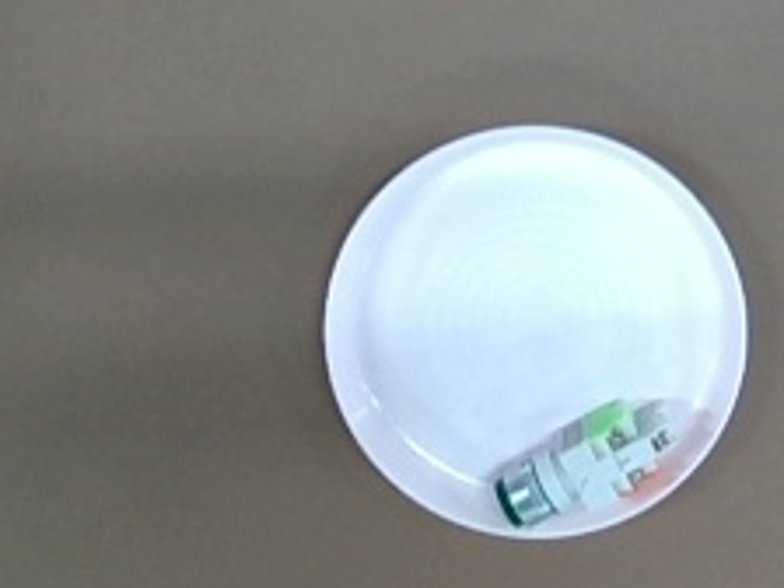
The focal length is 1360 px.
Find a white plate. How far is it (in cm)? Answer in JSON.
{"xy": [530, 274], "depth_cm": 60.4}
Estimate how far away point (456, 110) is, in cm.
59.8
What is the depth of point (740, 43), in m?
0.594
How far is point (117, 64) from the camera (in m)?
0.596
